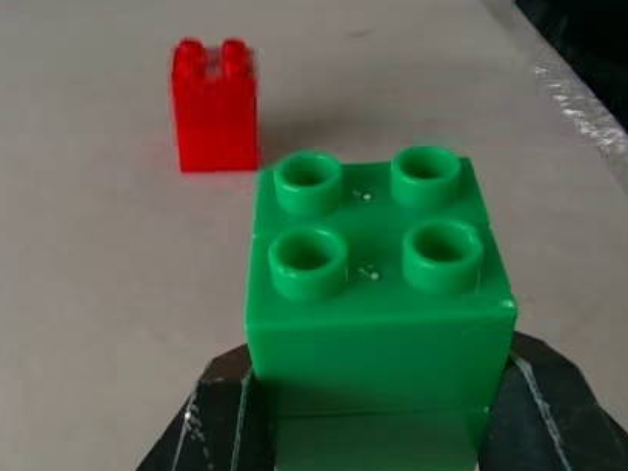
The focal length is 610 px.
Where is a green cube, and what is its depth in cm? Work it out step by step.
Location: (380, 303)
Opposite edges: (246, 318), (515, 307)
Apparent span = sqrt((515 - 246)**2 + (318 - 307)**2) = 269 px
Physical span ~ 3.2 cm
Distance from the camera = focal length * physical span / apparent span = 610 * 3.2 / 269 = 7.3 cm
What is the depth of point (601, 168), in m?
0.247
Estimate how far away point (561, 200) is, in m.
0.229
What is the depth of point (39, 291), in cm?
18.4
